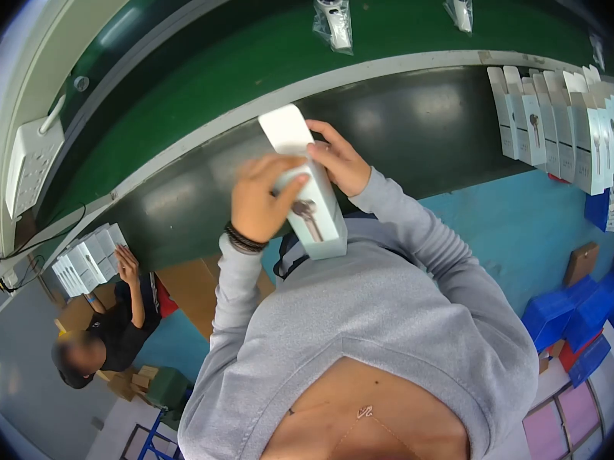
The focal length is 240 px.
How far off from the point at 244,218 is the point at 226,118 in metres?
0.35

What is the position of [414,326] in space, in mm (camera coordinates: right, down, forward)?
(94, 84, 178)

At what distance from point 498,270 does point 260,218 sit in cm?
186.0

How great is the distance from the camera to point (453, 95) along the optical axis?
1.336ft

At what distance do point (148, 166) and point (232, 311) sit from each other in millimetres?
530

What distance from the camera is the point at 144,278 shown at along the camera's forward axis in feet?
3.45

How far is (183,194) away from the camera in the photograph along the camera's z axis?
603 mm

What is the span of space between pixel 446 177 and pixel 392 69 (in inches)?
11.04

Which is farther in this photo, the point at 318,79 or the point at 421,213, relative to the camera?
the point at 318,79

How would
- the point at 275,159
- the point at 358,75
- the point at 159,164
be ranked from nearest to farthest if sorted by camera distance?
the point at 275,159
the point at 358,75
the point at 159,164

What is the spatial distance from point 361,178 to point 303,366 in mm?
220

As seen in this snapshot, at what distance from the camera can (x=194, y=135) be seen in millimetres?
514

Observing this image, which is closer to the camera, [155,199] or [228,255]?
[228,255]

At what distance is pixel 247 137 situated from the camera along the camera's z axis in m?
0.52

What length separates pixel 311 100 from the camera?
1.530ft

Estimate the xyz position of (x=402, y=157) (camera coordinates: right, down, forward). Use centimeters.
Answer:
(21.6, -16.6, 49.0)

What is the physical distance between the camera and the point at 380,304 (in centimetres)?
20.2

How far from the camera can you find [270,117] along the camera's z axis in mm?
287

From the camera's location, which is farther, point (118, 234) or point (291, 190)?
point (118, 234)

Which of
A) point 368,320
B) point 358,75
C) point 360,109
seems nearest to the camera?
point 368,320

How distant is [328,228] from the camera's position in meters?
0.34

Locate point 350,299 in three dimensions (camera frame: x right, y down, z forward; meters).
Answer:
(0.042, 0.067, 0.218)

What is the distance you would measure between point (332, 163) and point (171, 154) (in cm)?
49.1
